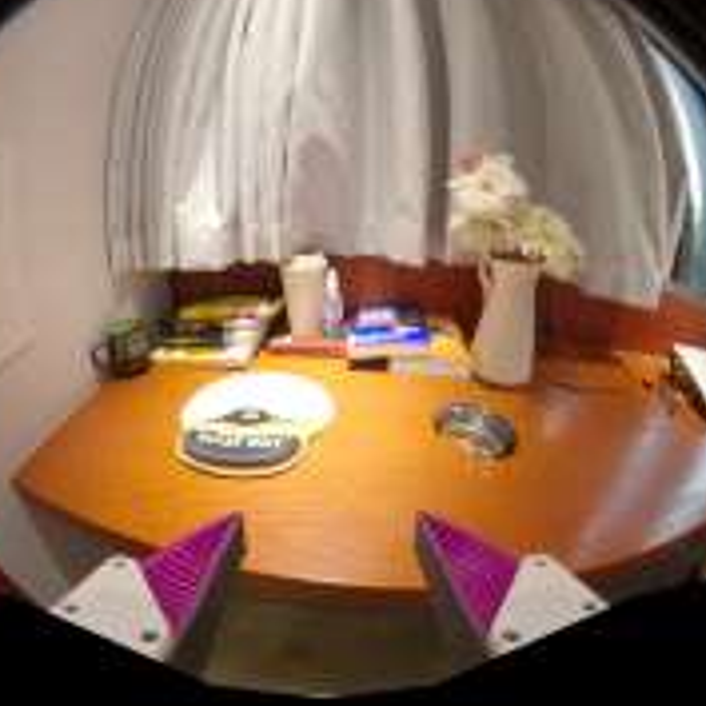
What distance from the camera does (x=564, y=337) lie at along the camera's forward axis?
30.21 inches

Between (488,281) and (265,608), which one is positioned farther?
(265,608)

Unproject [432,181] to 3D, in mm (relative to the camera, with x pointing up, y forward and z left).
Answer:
(319, 580, -152)

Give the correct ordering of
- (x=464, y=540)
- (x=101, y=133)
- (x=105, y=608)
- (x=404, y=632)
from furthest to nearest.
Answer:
1. (x=404, y=632)
2. (x=101, y=133)
3. (x=464, y=540)
4. (x=105, y=608)

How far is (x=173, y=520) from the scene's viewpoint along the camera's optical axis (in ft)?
1.01

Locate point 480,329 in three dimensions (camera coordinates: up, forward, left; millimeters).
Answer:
(46, 597, -229)

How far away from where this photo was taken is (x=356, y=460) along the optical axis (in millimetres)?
414

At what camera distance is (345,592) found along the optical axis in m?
0.26

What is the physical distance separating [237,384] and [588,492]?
56.4cm

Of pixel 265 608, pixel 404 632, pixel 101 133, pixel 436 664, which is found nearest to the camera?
pixel 101 133

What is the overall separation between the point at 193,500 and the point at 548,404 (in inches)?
21.90

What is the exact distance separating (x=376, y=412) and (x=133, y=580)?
0.45 metres

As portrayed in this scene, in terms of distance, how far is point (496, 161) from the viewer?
0.46 metres

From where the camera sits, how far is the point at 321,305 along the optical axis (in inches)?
26.98

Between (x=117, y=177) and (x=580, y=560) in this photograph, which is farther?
(x=117, y=177)

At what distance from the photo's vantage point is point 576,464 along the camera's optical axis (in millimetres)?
392

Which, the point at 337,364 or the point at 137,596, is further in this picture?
the point at 337,364

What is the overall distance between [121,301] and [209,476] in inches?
18.88

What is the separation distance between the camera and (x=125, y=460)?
15.16 inches

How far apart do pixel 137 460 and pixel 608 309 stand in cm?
105.0

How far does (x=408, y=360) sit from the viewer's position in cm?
60.4

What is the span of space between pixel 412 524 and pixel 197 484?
25.1 cm

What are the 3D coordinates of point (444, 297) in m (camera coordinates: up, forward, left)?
(0.129, 0.770, -0.209)
